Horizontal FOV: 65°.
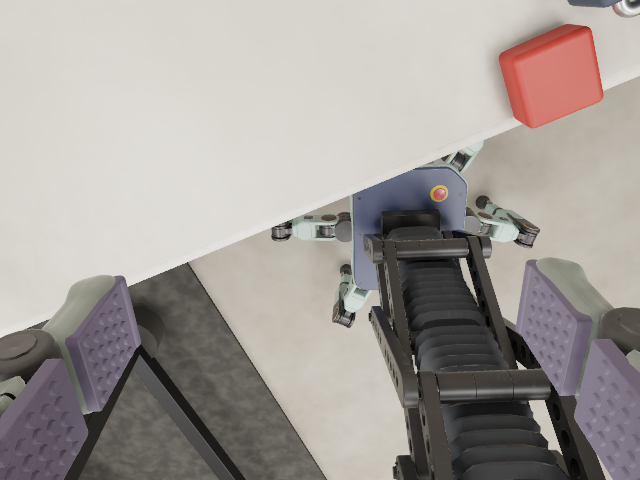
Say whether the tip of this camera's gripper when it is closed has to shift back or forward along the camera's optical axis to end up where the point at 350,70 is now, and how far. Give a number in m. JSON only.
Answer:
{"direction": "forward", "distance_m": 0.477}

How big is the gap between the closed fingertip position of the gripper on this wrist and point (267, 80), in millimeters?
531

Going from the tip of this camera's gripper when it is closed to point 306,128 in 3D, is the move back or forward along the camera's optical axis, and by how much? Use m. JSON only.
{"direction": "forward", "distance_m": 0.509}

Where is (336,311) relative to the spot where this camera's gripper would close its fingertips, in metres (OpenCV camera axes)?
(0.050, 0.206, 1.422)

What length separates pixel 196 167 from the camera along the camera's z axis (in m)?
0.67

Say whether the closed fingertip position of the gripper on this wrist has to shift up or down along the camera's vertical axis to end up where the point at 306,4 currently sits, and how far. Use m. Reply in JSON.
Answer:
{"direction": "up", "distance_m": 0.291}

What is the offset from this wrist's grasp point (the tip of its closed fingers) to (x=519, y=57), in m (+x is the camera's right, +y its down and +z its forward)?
(0.222, -0.221, 0.422)

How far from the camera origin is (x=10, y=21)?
0.59m

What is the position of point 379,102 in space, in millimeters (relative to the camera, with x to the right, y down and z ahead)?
(75, -174, 633)

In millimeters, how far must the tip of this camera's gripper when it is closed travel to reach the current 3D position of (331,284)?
1677

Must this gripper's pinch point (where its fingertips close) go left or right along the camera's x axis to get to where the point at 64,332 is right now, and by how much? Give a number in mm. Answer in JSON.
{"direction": "left", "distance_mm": 58}

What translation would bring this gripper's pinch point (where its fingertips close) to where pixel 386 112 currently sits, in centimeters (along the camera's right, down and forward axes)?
(8.3, -17.9, 50.0)

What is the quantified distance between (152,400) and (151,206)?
1573 millimetres

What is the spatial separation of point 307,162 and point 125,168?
0.24 meters

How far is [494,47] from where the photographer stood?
1.984ft

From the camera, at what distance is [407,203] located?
4.441ft

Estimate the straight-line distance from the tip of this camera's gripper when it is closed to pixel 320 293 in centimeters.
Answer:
169.7

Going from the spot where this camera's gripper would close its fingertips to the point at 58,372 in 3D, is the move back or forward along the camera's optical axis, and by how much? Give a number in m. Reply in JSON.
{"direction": "back", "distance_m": 0.037}

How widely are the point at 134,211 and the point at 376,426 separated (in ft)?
5.65

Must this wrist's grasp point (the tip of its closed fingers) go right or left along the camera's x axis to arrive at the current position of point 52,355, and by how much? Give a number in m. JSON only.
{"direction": "left", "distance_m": 0.059}
